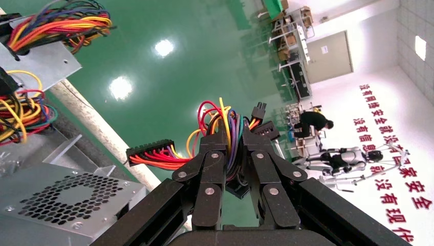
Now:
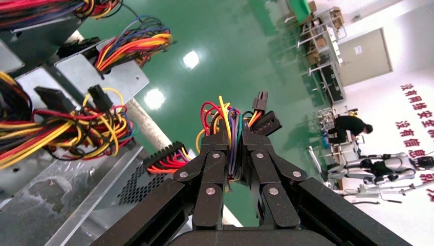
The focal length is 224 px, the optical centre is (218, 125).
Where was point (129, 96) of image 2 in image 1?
[53, 80]
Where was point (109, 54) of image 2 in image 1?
[25, 33]
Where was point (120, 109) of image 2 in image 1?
[35, 94]
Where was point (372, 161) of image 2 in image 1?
[331, 154]
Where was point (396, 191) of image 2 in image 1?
[349, 182]
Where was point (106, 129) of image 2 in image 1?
[11, 115]
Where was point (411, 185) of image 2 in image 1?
[362, 176]
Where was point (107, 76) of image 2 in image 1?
[23, 58]
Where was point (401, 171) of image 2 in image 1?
[354, 163]
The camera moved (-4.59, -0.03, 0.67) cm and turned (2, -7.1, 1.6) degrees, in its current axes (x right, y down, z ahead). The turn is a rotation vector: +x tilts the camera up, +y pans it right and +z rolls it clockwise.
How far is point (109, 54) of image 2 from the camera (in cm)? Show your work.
In image 1: (25, 33)
Lens distortion: small
Without the rotation = (25, 33) rotated by (-2, 7.1, -1.6) degrees = (69, 54)
Disparity in x = 69 - 109 = -40 px
Pixels from centre = 69 - 218 = -149 px
Depth = (focal length * move right - pixels from centre * move ahead) / disparity = (224 * (-4.59) - (-149) * 0.67) / (-40) = (-1028.16 - (-99.83)) / (-40) = -928.33 / (-40) = 23.2 cm
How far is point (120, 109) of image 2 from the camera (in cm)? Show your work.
In image 1: (35, 94)
Lens distortion: small
Without the rotation = (35, 94) rotated by (-2, 7.1, -1.6) degrees = (77, 109)
Disparity in x = 77 - 120 = -43 px
Pixels from centre = 77 - 218 = -141 px
Depth = (focal length * move right - pixels from centre * move ahead) / disparity = (224 * (-4.59) - (-141) * 0.67) / (-43) = (-1028.16 - (-94.47)) / (-43) = -933.69 / (-43) = 21.7 cm
